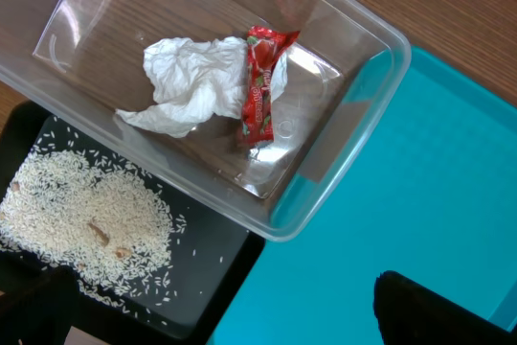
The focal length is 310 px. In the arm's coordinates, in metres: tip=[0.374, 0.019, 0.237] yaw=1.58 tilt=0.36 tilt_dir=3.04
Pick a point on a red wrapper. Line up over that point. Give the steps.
Red wrapper: pixel (270, 42)
Where the gripper would land: (219, 195)
Offset right in the image ~ 0.049 m
Offset up in the image ~ 0.139 m
Image right, in the arm's axes = (cos(yaw), sin(yaw)) = (cos(1.58), sin(1.58)) = (-0.009, 1.000)
Image up, in the arm's axes = (-sin(yaw), cos(yaw)) = (-1.000, -0.009)
Move = offset right * image right + offset up * image up = 0.049 * (-0.009, 1.000) + 0.139 * (-1.000, -0.009) = (-0.139, 0.048) m
Goal = tip + move = (0.374, 0.019) + (-0.139, 0.048) = (0.235, 0.067) m
Distance to move = sqrt((-0.139)**2 + 0.048**2) = 0.147 m
Lined up to begin with (within 0.02 m)? 0.147 >= 0.02, so no
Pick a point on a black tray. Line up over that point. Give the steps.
Black tray: pixel (214, 236)
Where the gripper would land: (219, 195)
Offset right in the image ~ -0.004 m
Offset up in the image ~ -0.060 m
Image right, in the arm's axes = (cos(yaw), sin(yaw)) = (cos(1.58), sin(1.58)) = (-0.009, 1.000)
Image up, in the arm's axes = (-sin(yaw), cos(yaw)) = (-1.000, -0.009)
Move = offset right * image right + offset up * image up = -0.004 * (-0.009, 1.000) + (-0.060) * (-1.000, -0.009) = (0.060, -0.003) m
Goal = tip + move = (0.374, 0.019) + (0.060, -0.003) = (0.434, 0.016) m
Distance to move = sqrt(0.060**2 + (-0.003)**2) = 0.060 m
Lined up to begin with (within 0.02 m)? 0.060 >= 0.02, so no
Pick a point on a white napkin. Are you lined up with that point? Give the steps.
White napkin: pixel (195, 71)
Where the gripper would land: (219, 195)
Offset right in the image ~ -0.021 m
Offset up in the image ~ 0.106 m
Image right, in the arm's axes = (cos(yaw), sin(yaw)) = (cos(1.58), sin(1.58)) = (-0.009, 1.000)
Image up, in the arm's axes = (-sin(yaw), cos(yaw)) = (-1.000, -0.009)
Move = offset right * image right + offset up * image up = -0.021 * (-0.009, 1.000) + 0.106 * (-1.000, -0.009) = (-0.106, -0.022) m
Goal = tip + move = (0.374, 0.019) + (-0.106, -0.022) = (0.268, -0.003) m
Distance to move = sqrt((-0.106)**2 + (-0.022)**2) = 0.108 m
Lined up (within 0.02 m)? 0.108 >= 0.02, so no
